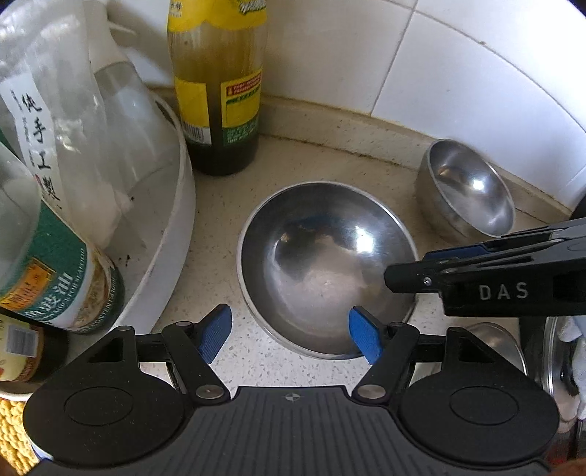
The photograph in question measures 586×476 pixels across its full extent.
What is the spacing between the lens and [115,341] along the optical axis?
77 mm

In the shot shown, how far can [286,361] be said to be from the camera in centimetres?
17.5

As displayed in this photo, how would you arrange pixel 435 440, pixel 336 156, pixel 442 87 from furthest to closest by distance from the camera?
pixel 336 156, pixel 442 87, pixel 435 440

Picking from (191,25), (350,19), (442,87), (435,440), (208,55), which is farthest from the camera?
(442,87)

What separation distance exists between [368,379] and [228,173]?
21.1 cm

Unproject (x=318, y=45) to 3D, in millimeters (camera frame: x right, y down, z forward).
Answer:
(23, -172, 187)

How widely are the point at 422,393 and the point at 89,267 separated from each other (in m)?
0.15

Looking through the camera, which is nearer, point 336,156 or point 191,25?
point 191,25

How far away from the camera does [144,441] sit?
0.04 metres

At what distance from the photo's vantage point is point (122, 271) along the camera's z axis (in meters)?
0.17

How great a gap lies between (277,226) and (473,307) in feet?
0.40

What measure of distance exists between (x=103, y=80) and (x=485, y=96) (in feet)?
1.09

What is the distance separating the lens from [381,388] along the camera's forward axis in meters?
0.06

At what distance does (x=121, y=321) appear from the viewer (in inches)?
4.61

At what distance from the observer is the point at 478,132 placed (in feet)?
0.75

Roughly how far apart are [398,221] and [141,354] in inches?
6.27

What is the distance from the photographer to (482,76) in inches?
6.73

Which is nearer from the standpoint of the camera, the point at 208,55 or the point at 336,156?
the point at 208,55

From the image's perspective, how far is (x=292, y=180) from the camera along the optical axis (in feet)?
0.80

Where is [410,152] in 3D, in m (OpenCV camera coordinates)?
(0.126, -0.100, 0.259)

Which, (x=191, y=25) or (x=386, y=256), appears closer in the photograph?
(x=191, y=25)

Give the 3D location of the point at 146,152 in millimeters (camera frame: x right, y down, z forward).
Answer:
(-100, -64, 160)

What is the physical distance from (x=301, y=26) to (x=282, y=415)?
0.820ft
